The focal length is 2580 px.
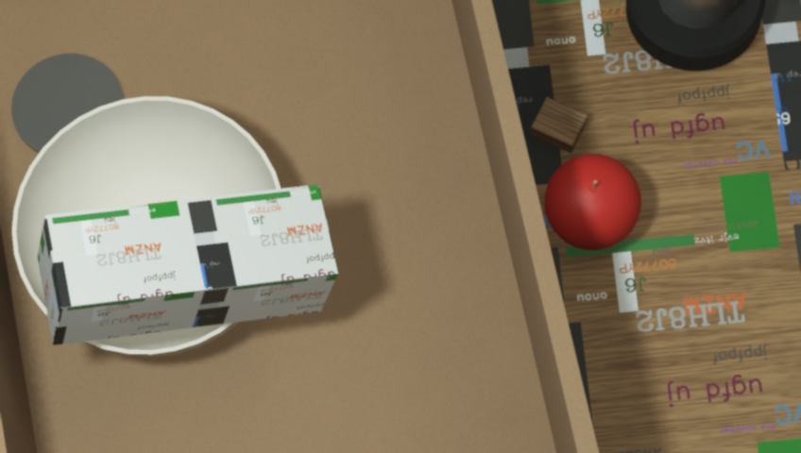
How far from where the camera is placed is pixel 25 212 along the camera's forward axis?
6.202 feet

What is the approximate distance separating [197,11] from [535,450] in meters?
0.44

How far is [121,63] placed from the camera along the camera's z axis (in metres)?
2.00

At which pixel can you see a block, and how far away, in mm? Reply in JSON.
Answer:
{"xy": [559, 125], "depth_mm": 1952}

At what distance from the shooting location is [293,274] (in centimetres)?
177.6

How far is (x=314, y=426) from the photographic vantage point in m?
1.90

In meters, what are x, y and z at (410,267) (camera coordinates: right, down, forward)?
(0.007, 0.031, 1.933)

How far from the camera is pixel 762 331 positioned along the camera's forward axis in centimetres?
191.2

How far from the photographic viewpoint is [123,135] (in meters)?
1.93

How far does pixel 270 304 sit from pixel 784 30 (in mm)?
475

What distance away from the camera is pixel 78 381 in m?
1.91

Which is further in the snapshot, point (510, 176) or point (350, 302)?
point (350, 302)

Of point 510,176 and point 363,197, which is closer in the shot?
point 510,176

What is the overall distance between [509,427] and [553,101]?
25.4 cm

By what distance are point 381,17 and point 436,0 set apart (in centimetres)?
4.5

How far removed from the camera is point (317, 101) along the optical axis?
6.495 ft

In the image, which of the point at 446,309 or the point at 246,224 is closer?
the point at 246,224

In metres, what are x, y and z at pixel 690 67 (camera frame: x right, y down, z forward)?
(0.222, -0.122, 1.971)
